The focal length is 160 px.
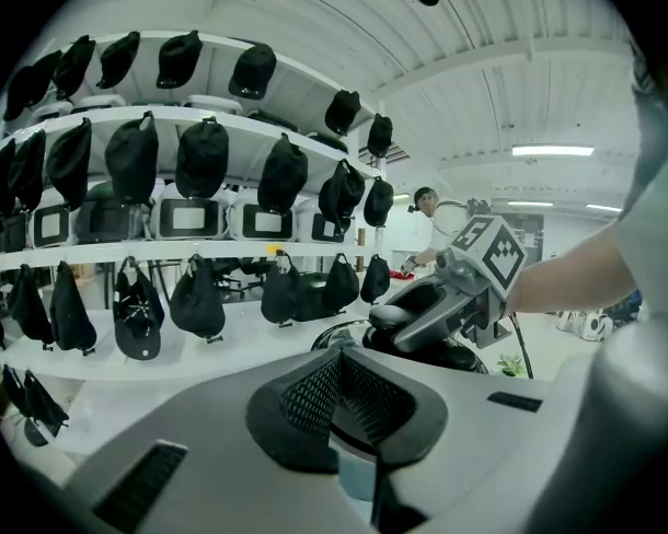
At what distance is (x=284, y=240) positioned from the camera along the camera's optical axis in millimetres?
762

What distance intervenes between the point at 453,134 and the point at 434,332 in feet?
10.35

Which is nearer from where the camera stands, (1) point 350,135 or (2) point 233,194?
(2) point 233,194

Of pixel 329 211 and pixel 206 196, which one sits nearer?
pixel 206 196

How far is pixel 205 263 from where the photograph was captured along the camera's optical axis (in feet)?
1.32

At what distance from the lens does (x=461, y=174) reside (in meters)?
2.63

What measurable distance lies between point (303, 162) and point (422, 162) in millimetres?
2955

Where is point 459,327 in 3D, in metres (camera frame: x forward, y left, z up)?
(0.154, -0.142, -0.070)

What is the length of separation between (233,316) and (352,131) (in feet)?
4.62

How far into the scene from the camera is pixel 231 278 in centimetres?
258.4

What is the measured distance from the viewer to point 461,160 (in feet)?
7.39

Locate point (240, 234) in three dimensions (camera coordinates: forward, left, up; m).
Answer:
(0.629, 0.387, 0.133)

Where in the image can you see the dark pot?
[435, 358]

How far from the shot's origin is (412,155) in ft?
7.35

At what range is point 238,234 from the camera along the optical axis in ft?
2.06

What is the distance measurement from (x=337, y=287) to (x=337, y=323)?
31.1 cm

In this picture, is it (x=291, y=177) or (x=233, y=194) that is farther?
(x=233, y=194)

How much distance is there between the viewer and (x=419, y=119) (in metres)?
1.67
